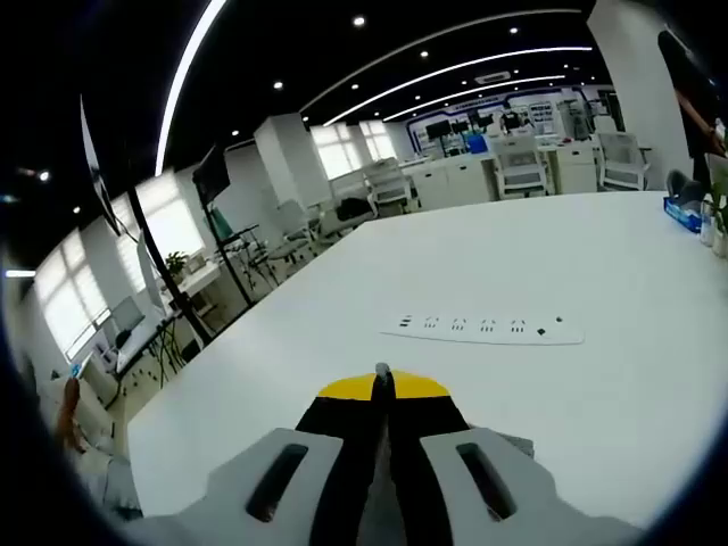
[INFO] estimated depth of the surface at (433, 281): 0.44 m
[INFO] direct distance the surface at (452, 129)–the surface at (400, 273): 5.57 m
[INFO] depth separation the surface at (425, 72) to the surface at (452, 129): 1.12 m
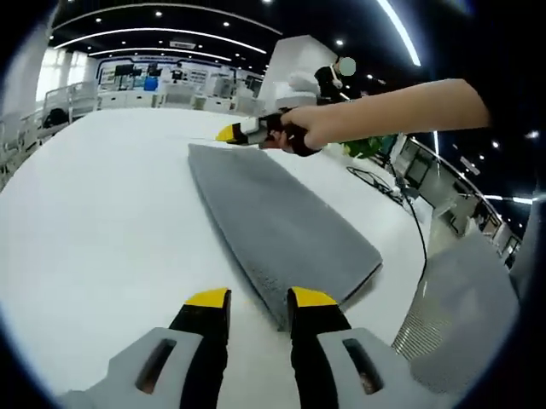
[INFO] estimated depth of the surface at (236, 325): 0.12 m
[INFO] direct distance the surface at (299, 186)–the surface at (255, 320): 0.25 m
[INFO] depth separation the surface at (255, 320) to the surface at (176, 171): 0.15 m
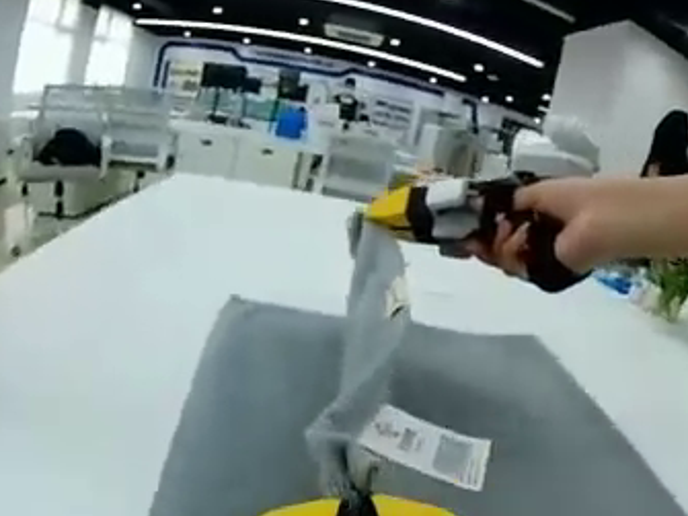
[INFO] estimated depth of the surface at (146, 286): 0.44 m
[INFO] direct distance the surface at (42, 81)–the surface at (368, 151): 4.28 m
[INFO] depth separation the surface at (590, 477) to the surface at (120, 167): 2.20 m
